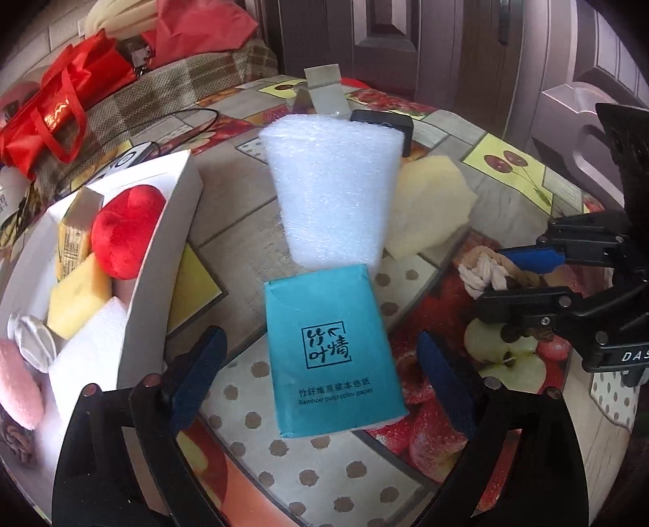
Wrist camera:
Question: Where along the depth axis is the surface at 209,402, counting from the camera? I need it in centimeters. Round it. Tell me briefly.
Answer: Estimated at 10cm.

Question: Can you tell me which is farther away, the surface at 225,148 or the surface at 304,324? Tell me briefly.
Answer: The surface at 225,148 is further.

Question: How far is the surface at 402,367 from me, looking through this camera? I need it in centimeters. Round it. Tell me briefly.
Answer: It's roughly 11cm from the lens.

